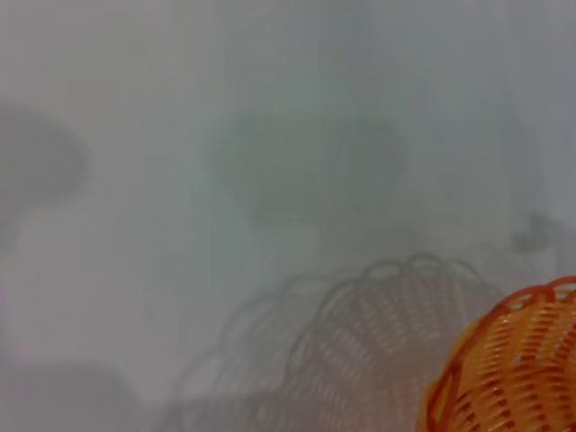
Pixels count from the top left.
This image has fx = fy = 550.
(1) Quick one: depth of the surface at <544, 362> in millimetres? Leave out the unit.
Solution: 297
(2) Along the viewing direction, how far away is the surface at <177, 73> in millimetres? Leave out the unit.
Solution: 232
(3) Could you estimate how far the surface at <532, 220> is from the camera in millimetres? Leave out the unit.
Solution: 369
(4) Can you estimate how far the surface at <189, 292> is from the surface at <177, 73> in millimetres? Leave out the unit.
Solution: 92
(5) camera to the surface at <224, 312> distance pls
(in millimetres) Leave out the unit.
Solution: 221
